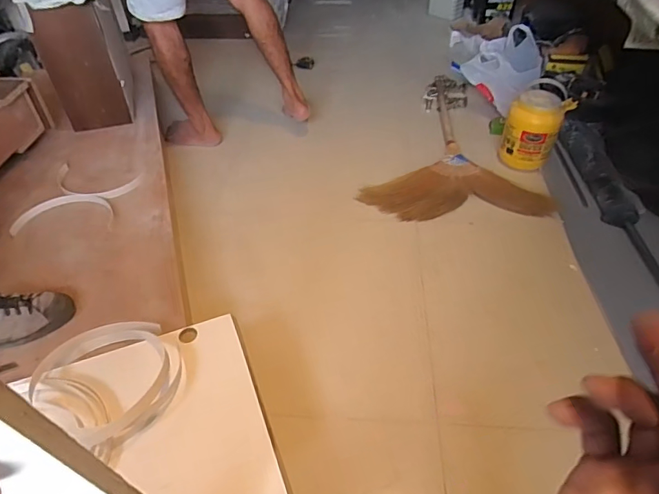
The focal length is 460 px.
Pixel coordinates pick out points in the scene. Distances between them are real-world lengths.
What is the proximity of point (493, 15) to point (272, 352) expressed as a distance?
80.98 inches

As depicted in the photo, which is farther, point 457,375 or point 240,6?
point 240,6

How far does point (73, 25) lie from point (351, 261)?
39.29 inches

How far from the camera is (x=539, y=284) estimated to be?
1.102 m

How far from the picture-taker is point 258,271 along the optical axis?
124.0 centimetres

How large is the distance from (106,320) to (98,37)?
84.9 centimetres

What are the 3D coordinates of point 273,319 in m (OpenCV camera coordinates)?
(-0.139, 0.179, 1.137)

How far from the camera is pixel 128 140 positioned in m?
1.398

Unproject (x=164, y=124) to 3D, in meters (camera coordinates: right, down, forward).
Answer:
(-0.603, -0.451, 1.679)

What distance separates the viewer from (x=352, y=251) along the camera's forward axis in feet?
3.963

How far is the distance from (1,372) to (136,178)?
22.99 inches

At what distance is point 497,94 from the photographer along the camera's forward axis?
1611mm

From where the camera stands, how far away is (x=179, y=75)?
1379 mm

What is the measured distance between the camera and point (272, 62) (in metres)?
1.469

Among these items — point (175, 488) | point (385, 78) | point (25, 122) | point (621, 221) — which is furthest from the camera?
point (385, 78)

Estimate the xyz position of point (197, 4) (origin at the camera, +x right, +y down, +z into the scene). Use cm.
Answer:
(-61.5, -113.5, 213.7)

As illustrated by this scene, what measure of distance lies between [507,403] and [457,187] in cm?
77.9

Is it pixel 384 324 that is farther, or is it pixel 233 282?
pixel 233 282

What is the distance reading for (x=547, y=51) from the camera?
1859mm

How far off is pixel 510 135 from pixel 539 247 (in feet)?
1.346

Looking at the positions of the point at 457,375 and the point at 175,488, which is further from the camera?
the point at 457,375

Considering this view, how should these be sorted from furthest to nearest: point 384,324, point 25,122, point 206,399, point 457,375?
1. point 25,122
2. point 384,324
3. point 457,375
4. point 206,399

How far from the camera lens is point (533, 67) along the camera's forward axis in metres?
1.595
